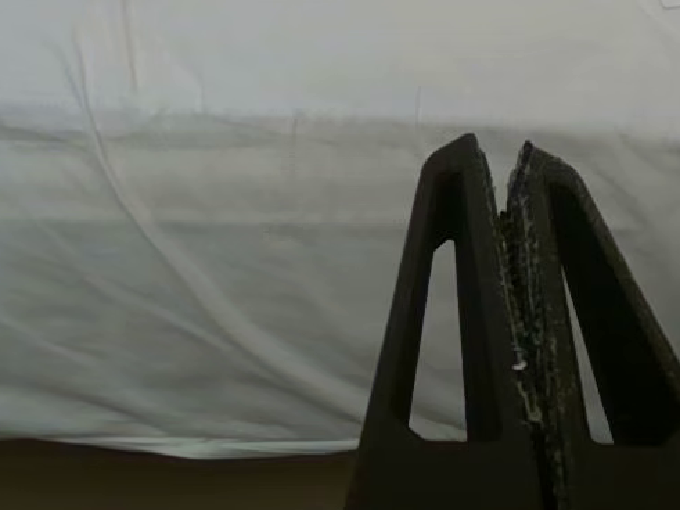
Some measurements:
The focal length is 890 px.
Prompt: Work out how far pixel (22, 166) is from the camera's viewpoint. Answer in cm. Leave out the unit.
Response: 48.3

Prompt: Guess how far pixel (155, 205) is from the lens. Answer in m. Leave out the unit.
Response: 0.480

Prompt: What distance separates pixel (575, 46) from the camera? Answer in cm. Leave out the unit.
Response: 45.7

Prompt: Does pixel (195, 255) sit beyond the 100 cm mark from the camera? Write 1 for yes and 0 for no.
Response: 0

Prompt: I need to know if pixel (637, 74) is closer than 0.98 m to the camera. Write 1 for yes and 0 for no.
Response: 1

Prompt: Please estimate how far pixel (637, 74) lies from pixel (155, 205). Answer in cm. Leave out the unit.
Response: 25.7

